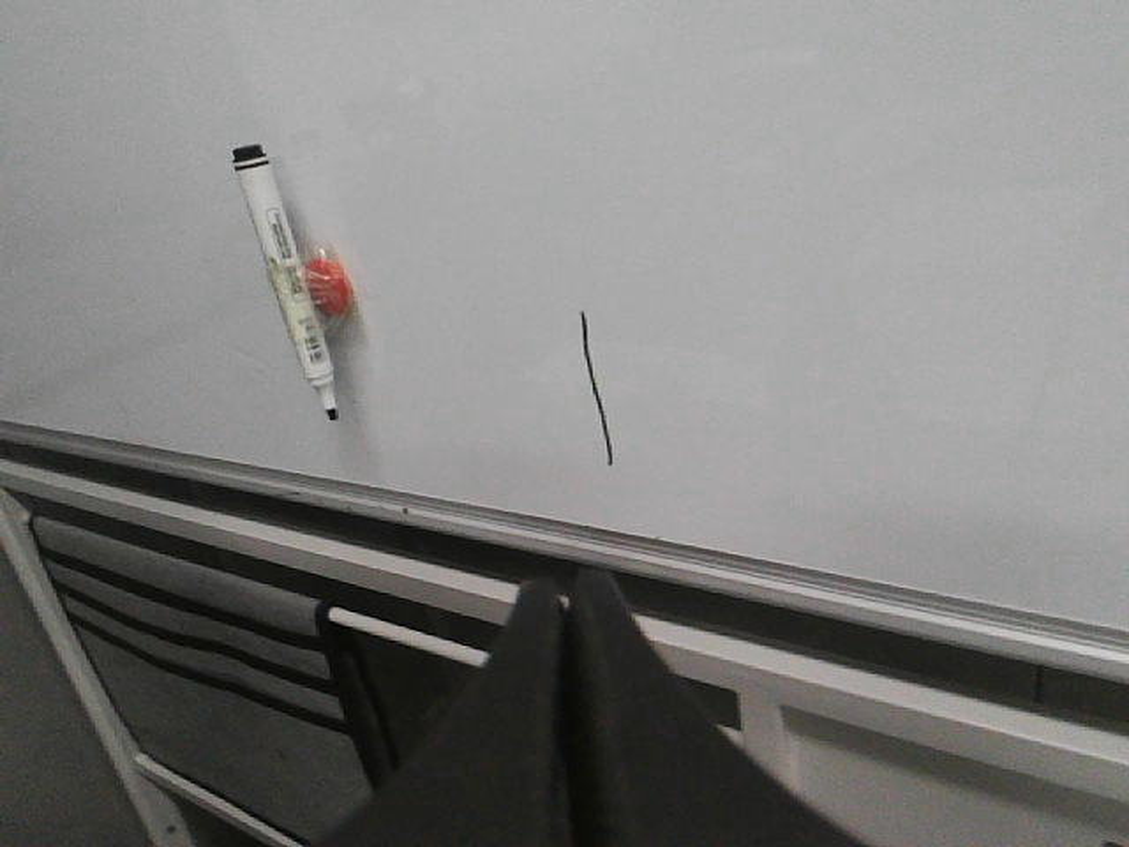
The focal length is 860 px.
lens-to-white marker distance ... 39 cm
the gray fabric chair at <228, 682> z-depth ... 70 cm
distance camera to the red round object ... 41 cm
